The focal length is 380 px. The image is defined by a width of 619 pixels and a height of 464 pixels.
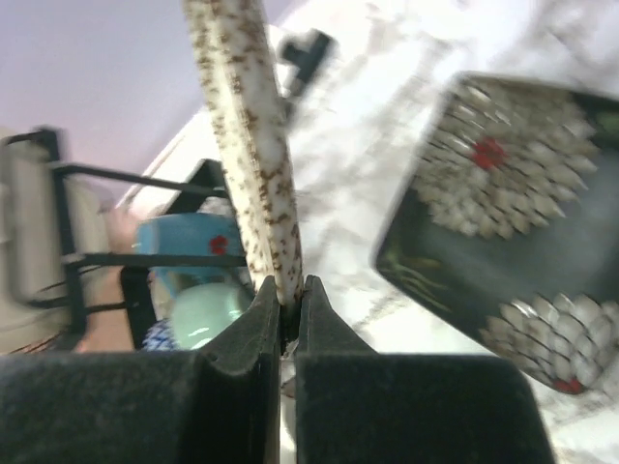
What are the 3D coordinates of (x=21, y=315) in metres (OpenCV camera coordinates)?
(-0.190, 0.053, 0.245)

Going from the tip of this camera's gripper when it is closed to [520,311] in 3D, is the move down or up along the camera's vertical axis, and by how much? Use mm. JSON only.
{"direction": "down", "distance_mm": 39}

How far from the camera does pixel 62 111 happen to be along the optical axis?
552 millimetres

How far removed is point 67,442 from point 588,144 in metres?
0.327

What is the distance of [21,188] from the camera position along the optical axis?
29.7 centimetres

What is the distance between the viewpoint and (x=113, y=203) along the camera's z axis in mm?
794

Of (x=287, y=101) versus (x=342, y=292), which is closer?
(x=342, y=292)

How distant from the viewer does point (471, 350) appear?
320 millimetres

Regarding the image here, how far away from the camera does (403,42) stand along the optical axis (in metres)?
0.383

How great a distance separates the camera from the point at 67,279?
0.885ft

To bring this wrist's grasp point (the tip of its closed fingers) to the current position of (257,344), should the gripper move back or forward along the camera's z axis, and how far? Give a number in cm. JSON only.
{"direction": "back", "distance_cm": 6.7}

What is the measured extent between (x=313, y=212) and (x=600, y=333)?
0.287m

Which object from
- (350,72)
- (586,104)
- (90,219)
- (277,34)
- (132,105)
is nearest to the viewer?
(586,104)

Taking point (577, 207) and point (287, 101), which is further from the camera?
point (287, 101)

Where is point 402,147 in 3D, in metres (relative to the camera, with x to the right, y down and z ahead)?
(0.090, -0.086, 0.375)

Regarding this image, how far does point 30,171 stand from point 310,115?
11.39 inches

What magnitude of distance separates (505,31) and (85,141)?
24.27 inches

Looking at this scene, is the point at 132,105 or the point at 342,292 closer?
the point at 342,292

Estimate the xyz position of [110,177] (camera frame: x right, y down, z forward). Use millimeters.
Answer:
(-193, -54, 362)

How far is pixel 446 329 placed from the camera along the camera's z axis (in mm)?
335

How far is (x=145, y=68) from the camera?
52.6 cm

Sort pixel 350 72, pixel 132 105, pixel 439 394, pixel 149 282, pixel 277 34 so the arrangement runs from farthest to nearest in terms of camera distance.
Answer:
pixel 149 282
pixel 132 105
pixel 277 34
pixel 350 72
pixel 439 394

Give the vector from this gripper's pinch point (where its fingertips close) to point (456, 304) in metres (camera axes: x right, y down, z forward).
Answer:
(0.125, 0.039, 0.164)

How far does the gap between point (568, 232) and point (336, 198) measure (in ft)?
0.727

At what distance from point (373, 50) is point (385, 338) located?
0.301m

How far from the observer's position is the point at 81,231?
0.306m

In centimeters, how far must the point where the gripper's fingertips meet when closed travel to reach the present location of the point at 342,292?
26.6
